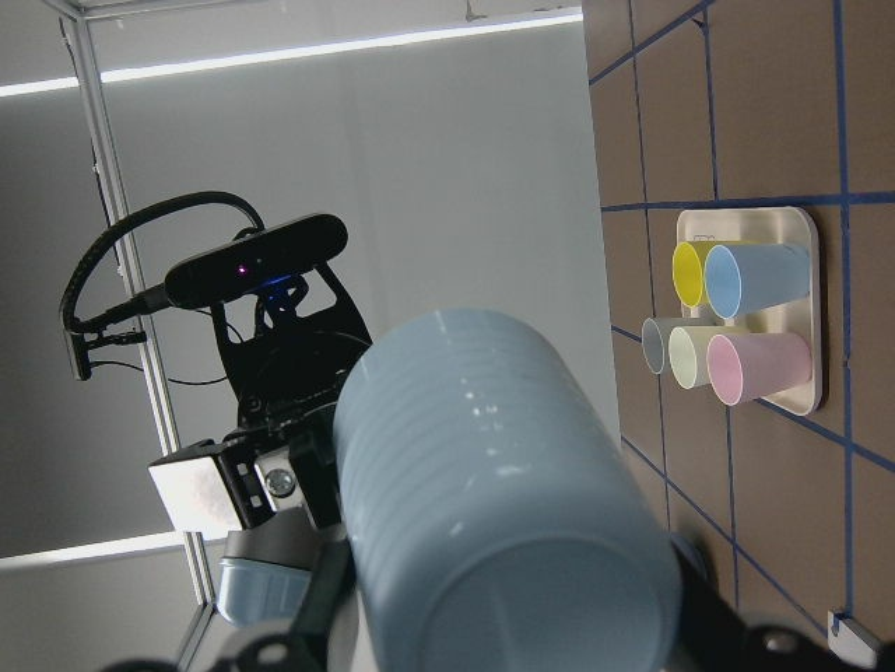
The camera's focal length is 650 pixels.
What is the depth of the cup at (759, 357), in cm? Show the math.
Real size ≈ 6.6 cm
Edge pixels: (758, 334), (761, 397)
Size in pixels = √((761 - 758)² + (397 - 334)²) = 63 px
Distance from the camera = focal length · real size / size in pixels = 650 · 6.6 / 63 = 68.1 cm
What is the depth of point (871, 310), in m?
0.58
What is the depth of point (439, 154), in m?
2.21
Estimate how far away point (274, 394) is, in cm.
27.5
